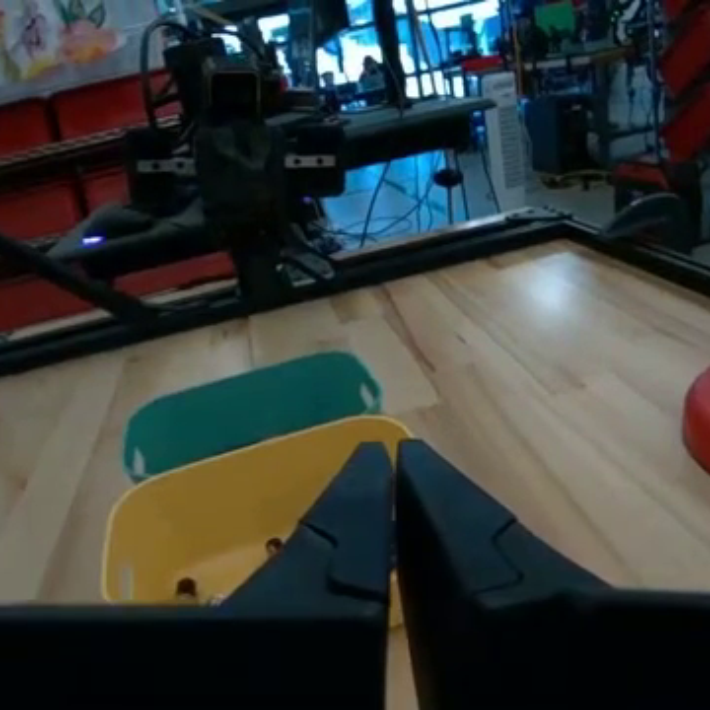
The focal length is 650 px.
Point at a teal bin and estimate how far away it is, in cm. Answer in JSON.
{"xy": [314, 391], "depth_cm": 44.6}
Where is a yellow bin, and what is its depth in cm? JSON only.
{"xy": [196, 519], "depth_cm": 34.2}
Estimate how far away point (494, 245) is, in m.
0.76
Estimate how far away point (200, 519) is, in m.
0.34
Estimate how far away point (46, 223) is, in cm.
247.2
